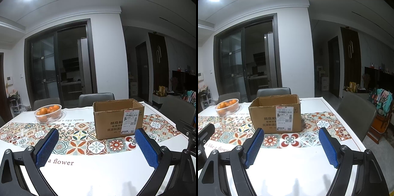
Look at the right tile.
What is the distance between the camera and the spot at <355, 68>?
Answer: 2.25 m
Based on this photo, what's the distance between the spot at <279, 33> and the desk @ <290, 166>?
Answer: 1.76 m
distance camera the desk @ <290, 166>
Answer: 0.25 m
